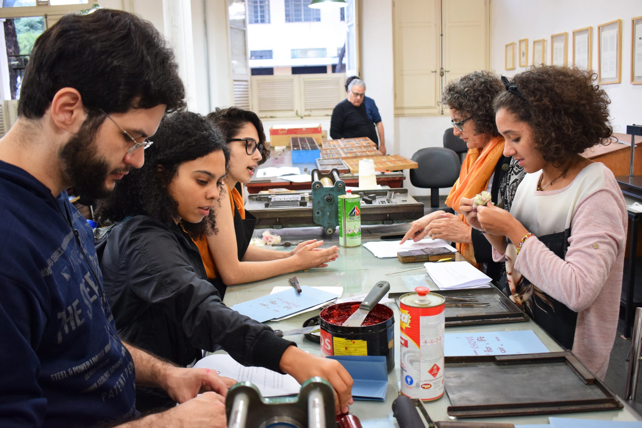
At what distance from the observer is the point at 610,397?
3.65 feet

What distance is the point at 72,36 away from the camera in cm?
97

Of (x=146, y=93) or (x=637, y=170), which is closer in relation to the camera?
(x=146, y=93)

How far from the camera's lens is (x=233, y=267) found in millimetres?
2076

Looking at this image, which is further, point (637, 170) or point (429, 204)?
point (429, 204)

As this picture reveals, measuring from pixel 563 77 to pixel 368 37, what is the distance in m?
6.30

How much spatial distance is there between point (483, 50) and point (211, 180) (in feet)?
23.8

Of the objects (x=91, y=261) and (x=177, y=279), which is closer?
(x=91, y=261)

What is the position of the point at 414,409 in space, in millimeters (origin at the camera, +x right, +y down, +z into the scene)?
(194, 405, 1028)

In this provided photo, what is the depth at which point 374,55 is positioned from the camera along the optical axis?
24.8 feet

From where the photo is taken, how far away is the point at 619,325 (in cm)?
346

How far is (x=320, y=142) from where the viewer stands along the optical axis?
712 centimetres

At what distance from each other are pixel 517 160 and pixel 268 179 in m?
2.47

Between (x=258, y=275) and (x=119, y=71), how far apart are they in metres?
1.27

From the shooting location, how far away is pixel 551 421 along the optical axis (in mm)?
1046

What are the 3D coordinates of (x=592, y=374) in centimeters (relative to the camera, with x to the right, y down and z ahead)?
(65, 39, 119)

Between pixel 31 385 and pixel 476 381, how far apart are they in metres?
0.95

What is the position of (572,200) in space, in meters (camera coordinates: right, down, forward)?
(0.82, -0.04, 1.62)

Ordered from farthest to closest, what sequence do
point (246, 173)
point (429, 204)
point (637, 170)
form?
point (429, 204)
point (637, 170)
point (246, 173)

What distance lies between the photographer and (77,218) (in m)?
1.19

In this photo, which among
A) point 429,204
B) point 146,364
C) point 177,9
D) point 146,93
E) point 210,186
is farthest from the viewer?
point 429,204

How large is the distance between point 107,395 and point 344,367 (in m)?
0.52

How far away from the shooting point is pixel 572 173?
5.50ft
